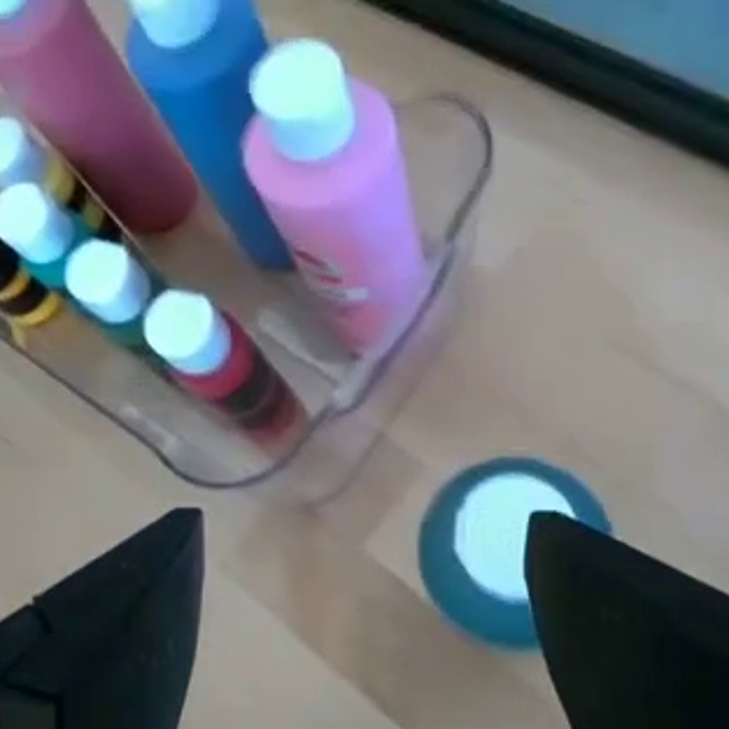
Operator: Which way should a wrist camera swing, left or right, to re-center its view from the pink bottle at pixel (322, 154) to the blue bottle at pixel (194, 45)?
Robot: left
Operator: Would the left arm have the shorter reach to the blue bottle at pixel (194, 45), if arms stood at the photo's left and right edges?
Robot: yes
